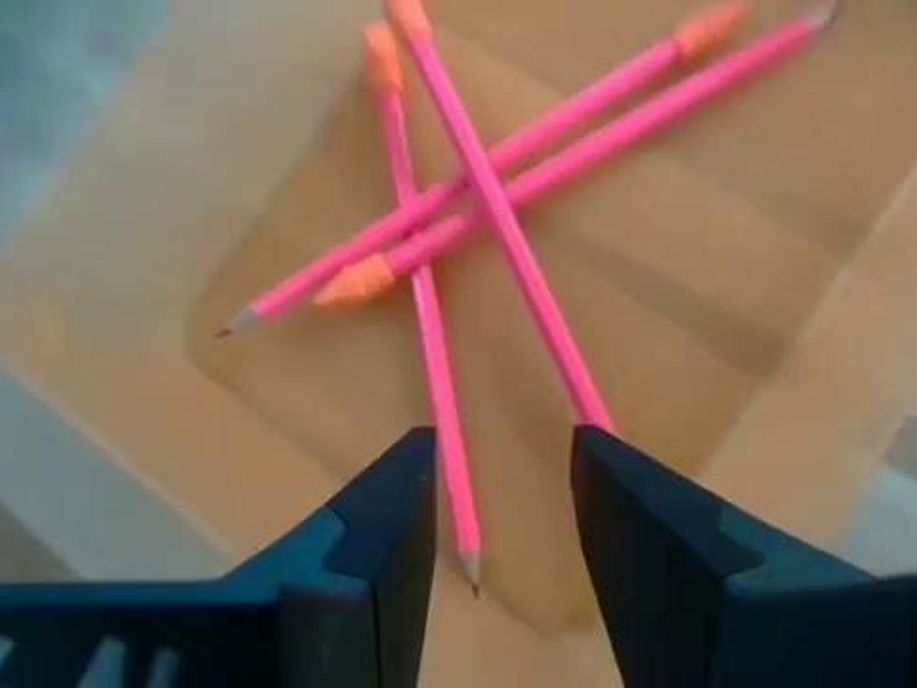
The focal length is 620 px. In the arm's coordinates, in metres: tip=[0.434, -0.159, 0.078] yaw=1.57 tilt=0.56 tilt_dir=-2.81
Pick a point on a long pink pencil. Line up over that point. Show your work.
Long pink pencil: pixel (702, 31)
Going straight down, the gripper lands at: (543, 451)
Gap right in the picture ≈ 0.051 m
Gap up in the picture ≈ 0.128 m
Picture right, in the arm's axes = (cos(yaw), sin(yaw)) = (cos(1.57), sin(1.57)) = (0.001, 1.000)
Picture up, in the arm's axes = (-sin(yaw), cos(yaw)) = (-1.000, 0.001)
Move = gap right × picture right + gap up × picture up = 0.051 × (0.001, 1.000) + 0.128 × (-1.000, 0.001) = (-0.128, 0.051) m
Goal = tip + move = (0.434, -0.159) + (-0.128, 0.051) = (0.306, -0.108) m
Length of the move = √((-0.128)² + 0.051²) = 0.138 m
Lined up already (within 0.02 m)? 0.138 ≥ 0.02, so no
